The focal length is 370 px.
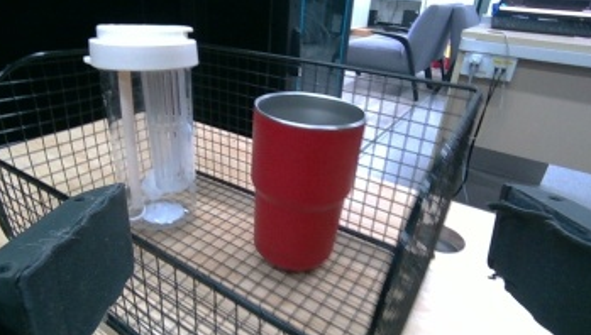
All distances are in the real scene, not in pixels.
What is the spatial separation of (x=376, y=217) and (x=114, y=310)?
0.879 feet

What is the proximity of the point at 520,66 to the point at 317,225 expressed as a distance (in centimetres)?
137.7

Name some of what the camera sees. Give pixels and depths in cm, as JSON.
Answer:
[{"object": "beige counter", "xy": [530, 49], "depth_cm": 129.6}]

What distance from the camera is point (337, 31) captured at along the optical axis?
192.1 cm

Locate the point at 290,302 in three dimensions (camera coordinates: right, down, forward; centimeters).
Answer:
(-0.4, 10.5, 28.6)

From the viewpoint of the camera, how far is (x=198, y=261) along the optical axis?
0.317 m

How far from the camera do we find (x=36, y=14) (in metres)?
1.011

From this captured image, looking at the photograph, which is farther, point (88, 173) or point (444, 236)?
point (88, 173)

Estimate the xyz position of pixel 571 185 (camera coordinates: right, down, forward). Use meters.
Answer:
(1.466, 0.095, 2.015)

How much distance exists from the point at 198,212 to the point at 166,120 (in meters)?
0.122

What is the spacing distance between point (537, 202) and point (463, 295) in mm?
266

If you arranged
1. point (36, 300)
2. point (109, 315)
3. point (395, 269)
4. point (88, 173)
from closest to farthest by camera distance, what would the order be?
1. point (36, 300)
2. point (395, 269)
3. point (109, 315)
4. point (88, 173)

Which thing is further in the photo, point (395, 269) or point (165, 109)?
point (165, 109)

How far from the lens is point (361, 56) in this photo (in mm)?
3442

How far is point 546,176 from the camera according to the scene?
209.1 cm

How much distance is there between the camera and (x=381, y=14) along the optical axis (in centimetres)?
522.7

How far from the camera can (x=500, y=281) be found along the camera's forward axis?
1.085ft

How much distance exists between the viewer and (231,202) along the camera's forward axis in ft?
1.349
